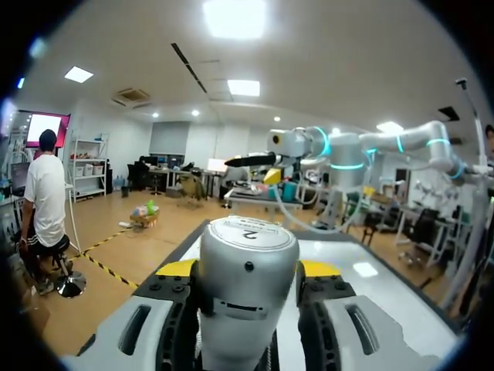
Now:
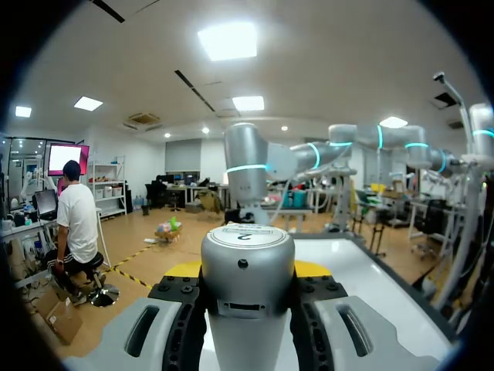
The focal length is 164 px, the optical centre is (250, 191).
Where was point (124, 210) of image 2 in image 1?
[104, 190]
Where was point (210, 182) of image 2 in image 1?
[194, 167]
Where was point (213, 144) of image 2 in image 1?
[201, 128]
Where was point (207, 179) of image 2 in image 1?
[191, 164]
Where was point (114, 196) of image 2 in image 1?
[94, 175]
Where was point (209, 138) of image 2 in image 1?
[198, 122]
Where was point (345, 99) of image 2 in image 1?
[345, 96]
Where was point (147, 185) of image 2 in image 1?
[129, 166]
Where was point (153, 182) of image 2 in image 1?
[135, 163]
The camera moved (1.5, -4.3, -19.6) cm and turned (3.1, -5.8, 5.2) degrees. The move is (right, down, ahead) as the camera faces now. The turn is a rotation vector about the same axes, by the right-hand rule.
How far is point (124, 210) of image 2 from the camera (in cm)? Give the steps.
In image 1: (104, 190)
Lens distortion: too large to triangulate
Depth by eye ≈ 361.6 cm
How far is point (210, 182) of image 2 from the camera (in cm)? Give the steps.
In image 1: (194, 167)
Lens distortion: small
Corrected for the turn = (194, 167) rotated by (-3.1, 5.8, -5.2) degrees = (211, 181)
Parallax in x = 211 − 210 = 1 px, too small to triangulate
Depth by eye ≈ 522.9 cm
